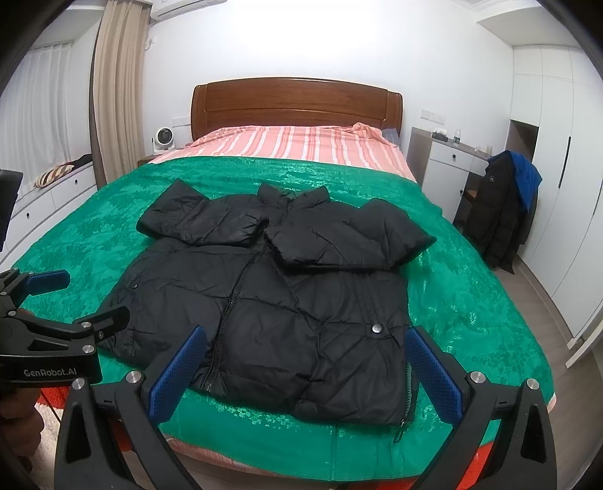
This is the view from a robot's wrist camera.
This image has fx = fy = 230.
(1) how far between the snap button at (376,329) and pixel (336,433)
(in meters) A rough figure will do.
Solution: 0.15 meters.
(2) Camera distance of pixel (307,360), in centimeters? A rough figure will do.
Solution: 26 centimeters.
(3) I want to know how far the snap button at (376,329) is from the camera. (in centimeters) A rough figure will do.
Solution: 29 centimeters.
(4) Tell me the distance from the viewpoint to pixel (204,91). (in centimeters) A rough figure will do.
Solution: 165 centimeters.
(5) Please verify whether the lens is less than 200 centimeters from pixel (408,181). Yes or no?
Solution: Yes.
